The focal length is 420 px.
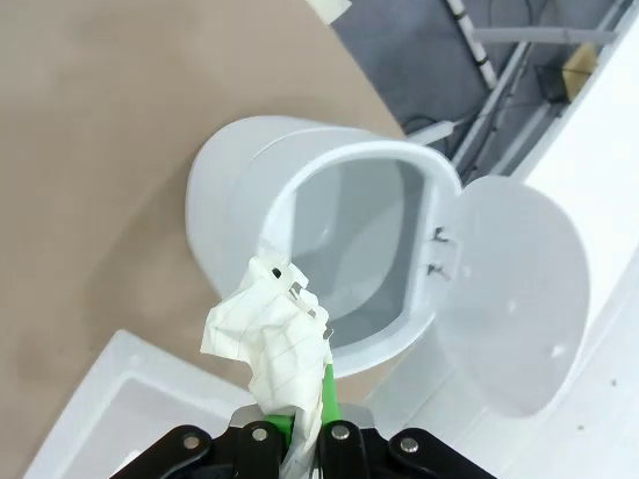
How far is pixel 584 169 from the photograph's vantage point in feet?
1.930

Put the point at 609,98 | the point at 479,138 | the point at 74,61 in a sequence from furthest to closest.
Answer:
1. the point at 479,138
2. the point at 609,98
3. the point at 74,61

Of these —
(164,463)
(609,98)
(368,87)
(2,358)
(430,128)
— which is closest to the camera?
(164,463)

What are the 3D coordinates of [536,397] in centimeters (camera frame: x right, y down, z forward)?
(9.8, 7.0, 16.3)

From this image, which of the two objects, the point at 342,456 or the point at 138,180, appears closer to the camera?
the point at 342,456

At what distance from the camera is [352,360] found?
0.241 metres

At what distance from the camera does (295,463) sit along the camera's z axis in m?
0.109

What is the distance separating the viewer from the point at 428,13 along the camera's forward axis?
54.72 inches

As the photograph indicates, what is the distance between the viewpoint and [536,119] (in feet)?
6.271

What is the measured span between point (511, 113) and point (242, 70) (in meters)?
1.856

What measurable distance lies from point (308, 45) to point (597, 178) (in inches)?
23.46

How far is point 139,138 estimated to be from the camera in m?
0.262

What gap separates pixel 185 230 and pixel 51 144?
4.61 inches

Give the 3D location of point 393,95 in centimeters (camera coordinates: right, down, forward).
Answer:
(26.2, -51.2, 143.2)

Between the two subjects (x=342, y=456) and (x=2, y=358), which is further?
(x=2, y=358)

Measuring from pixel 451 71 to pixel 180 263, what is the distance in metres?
1.540

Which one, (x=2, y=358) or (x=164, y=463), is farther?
(x=2, y=358)

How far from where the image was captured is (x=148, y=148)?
0.267m

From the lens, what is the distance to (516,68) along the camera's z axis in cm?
170.1

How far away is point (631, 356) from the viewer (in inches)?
43.39

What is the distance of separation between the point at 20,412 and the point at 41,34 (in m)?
0.291

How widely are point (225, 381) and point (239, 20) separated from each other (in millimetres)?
301

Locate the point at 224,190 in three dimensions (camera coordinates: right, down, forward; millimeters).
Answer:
(-51, -27, 222)
